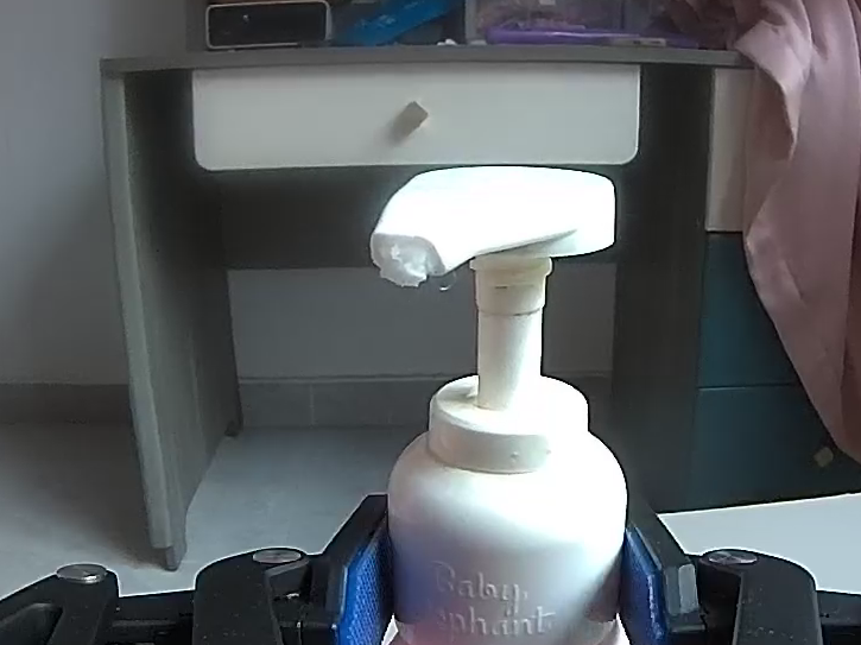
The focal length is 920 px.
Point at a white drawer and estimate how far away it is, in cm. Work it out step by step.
Position in the image: (424, 112)
Edge pixels: (192, 118), (638, 111)
Span in the image = √((638 − 192)² + (118 − 111)²) = 446 px
Physical span ≈ 55.4 cm
Distance = focal length × physical span ÷ span in the image = 920 × 55.4 ÷ 446 = 114.3 cm
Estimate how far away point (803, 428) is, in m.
1.251
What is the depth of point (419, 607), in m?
0.117
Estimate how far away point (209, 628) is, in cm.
8.3
